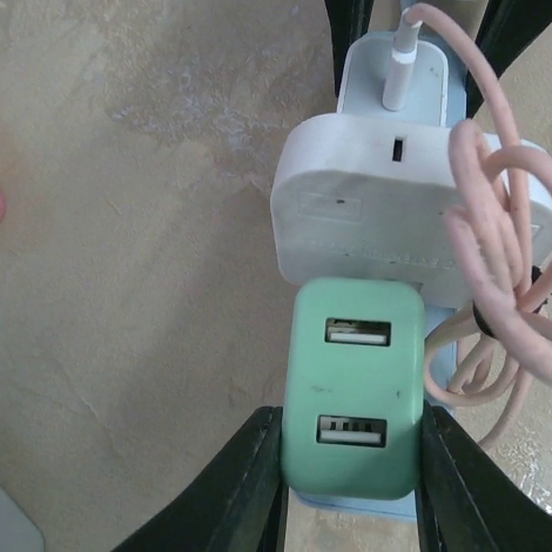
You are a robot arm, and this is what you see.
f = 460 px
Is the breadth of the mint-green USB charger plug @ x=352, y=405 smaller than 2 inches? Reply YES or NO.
YES
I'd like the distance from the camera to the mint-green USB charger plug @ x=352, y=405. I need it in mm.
83 millimetres
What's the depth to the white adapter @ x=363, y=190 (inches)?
3.6 inches
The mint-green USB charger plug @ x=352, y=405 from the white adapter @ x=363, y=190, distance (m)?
0.042 metres
